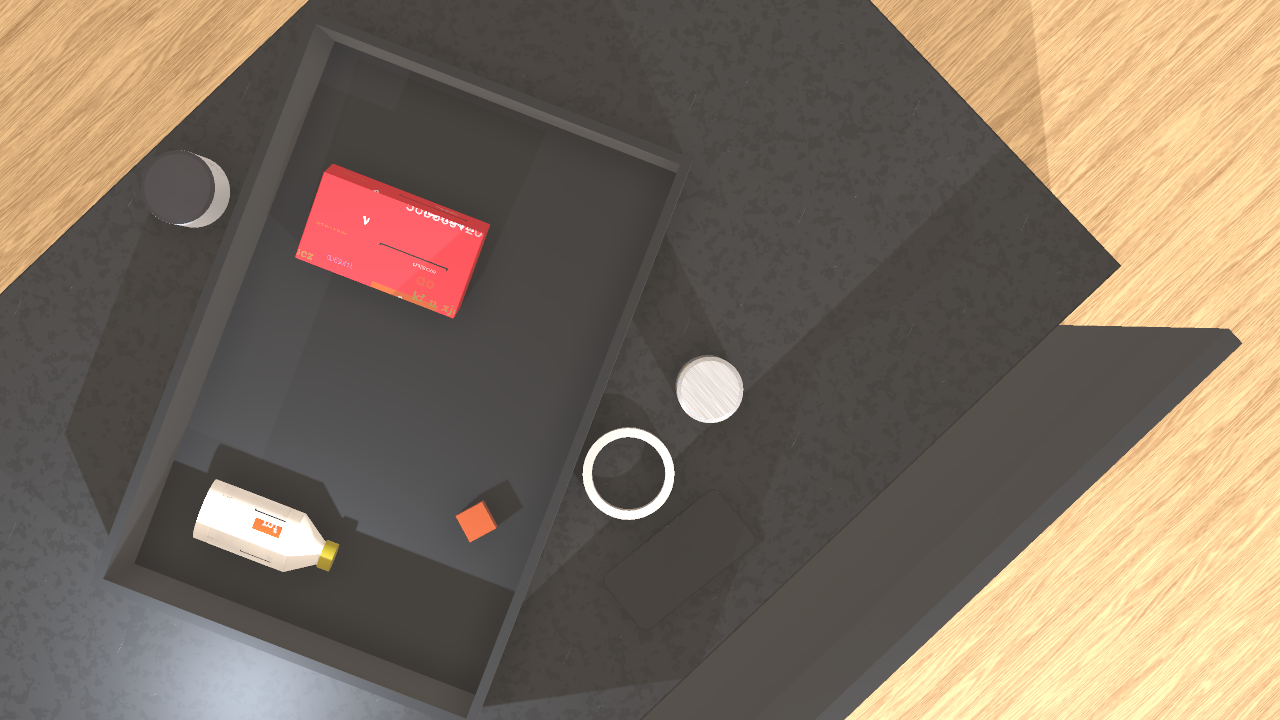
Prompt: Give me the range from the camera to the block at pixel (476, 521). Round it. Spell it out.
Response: two hundred eighty-four centimetres

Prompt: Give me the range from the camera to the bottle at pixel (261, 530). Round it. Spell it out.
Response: two hundred eighty-one centimetres

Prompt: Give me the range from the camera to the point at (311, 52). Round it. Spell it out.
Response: two hundred seventy-four centimetres

